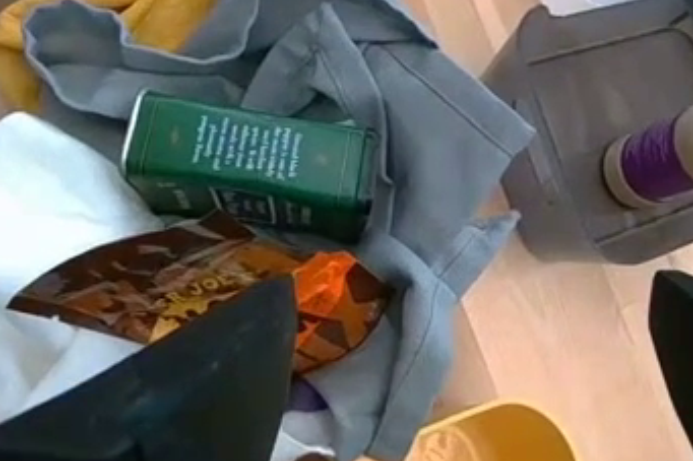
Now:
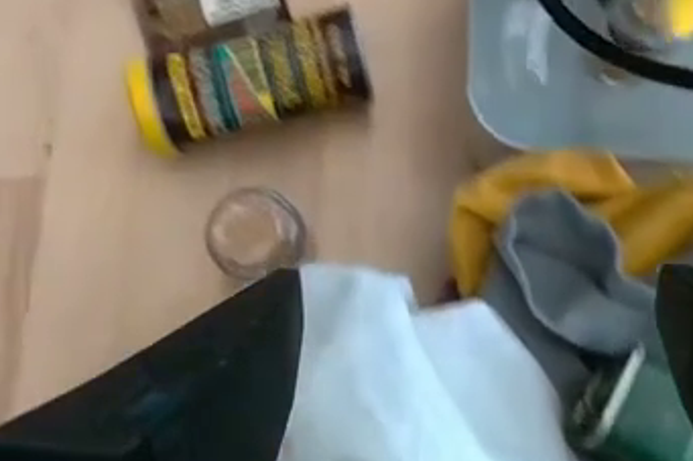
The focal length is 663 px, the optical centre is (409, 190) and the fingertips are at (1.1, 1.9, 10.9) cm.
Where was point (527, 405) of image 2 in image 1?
[80, 177]
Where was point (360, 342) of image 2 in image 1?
out of view
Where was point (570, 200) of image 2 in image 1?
[80, 4]
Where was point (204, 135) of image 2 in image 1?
out of view
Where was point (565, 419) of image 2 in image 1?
[120, 176]
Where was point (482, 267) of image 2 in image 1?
[35, 92]
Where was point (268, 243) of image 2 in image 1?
out of view
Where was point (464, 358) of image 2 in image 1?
[10, 159]
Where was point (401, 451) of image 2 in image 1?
out of view
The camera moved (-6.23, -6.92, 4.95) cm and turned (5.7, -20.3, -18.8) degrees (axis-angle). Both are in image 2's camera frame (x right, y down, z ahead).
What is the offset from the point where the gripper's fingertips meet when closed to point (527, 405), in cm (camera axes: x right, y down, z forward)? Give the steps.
Same point in image 1: (80, 177)
Lens distortion: small
Corrected for the turn = (80, 177) rotated by (-5.7, 20.3, 18.8) degrees = (344, 182)
Parallax in y = 182 - 405 = -223 px
Pixels from centre = 182 - 190 = -8 px
Depth = (focal length × move down - pixels from centre × move ahead) / parallax = (663 × (-6.92) - (-8) × 4.95) / (-223) = (-4587.96 - (-39.6)) / (-223) = -4548.36 / (-223) = 20.4 cm
Right of the camera = (x - centre x) × depth / focal length = (527 - 409) × 20.4 / 663 = 3.6 cm
Down from the camera = (y - centre y) × depth / focal length = (405 - 190) × 20.4 / 663 = 6.6 cm
From the fingertips = (right, down, depth) - fingertips = (3.6, 6.6, 20.4) - (1.1, 1.9, 10.9) = (2.5, 4.7, 9.5) cm
Would closing now pinch that exact spot? no
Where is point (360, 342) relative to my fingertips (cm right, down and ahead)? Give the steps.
Same point in image 1: out of view, so can't triangulate
Estimated depth ≈ 20.1 cm
Right of the camera = (x - centre x) × depth / focal length = (360 - 409) × 20.1 / 663 = -1.5 cm
Down from the camera = (y - centre y) × depth / focal length = (342 - 190) × 20.1 / 663 = 4.6 cm
From the fingertips = (right, down, depth) - fingertips = (-1.5, 4.6, 20.1) - (1.1, 1.9, 10.9) = (-2.6, 2.7, 9.2) cm
Would closing now pinch that exact spot? no
